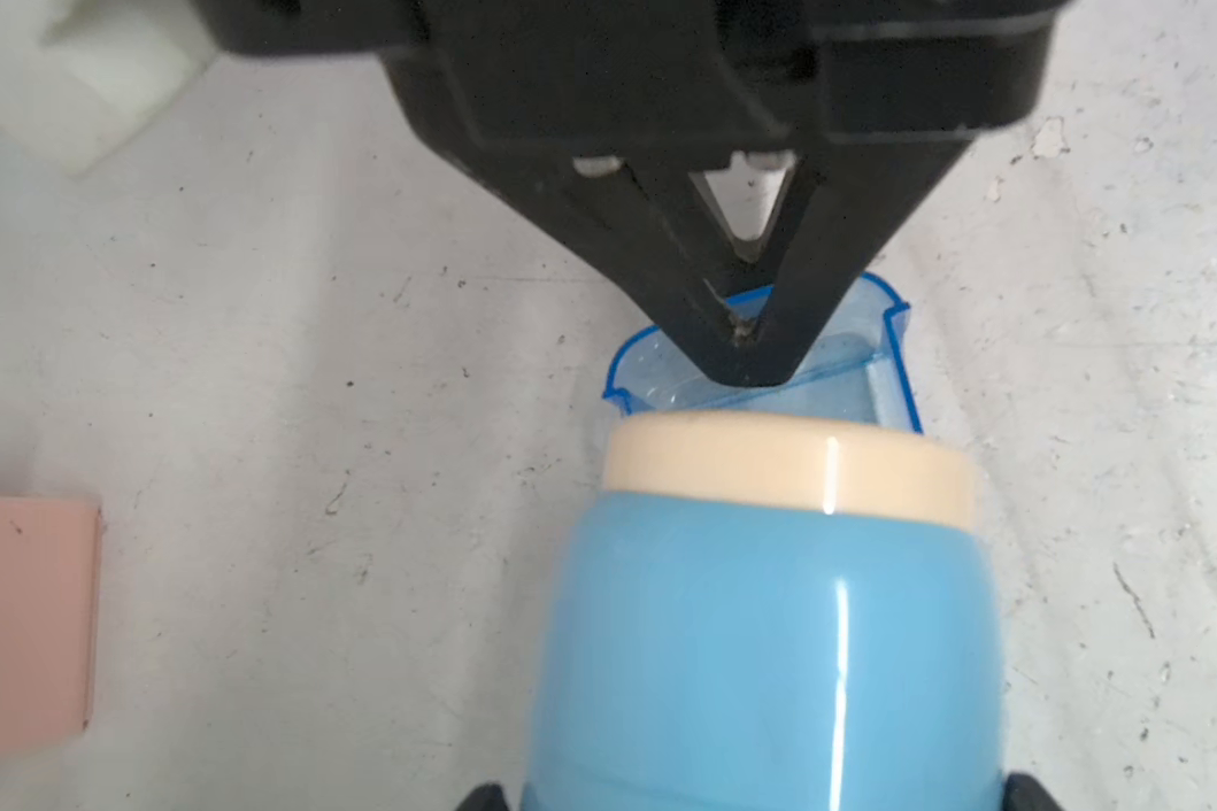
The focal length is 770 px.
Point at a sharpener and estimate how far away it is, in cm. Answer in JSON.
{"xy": [762, 694], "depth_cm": 7.3}
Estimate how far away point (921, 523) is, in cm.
8.2
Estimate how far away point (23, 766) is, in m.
0.17
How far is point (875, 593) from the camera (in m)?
0.08
